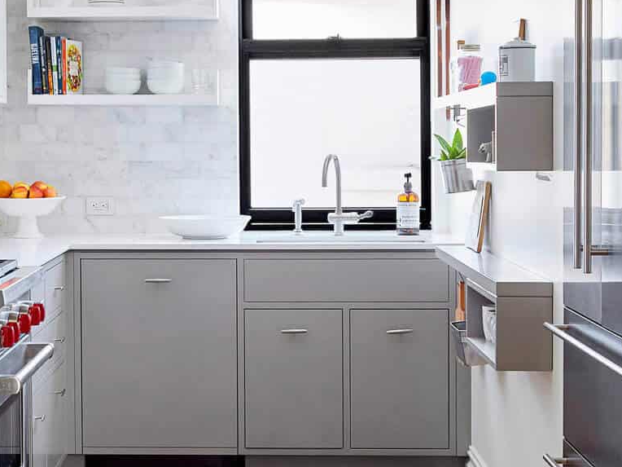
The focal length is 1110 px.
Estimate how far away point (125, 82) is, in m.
4.840
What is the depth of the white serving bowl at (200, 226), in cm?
454.7
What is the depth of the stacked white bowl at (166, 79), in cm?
480.5
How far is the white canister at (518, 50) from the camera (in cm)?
320.9
